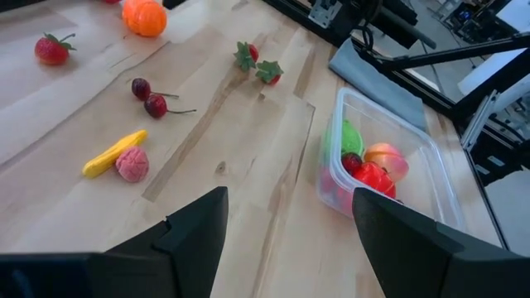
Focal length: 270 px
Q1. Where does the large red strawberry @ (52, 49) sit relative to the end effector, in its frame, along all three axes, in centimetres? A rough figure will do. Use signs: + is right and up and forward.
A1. [-22, 6, 18]

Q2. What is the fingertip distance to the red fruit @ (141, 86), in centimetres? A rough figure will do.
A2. 24

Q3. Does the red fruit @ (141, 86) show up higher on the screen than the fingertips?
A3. yes

